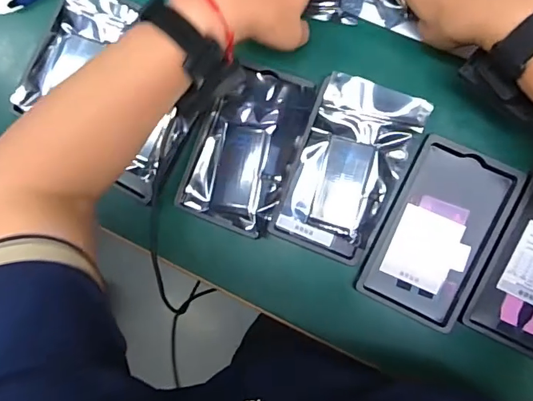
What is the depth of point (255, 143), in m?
0.434
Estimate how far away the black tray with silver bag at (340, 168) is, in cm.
42.7
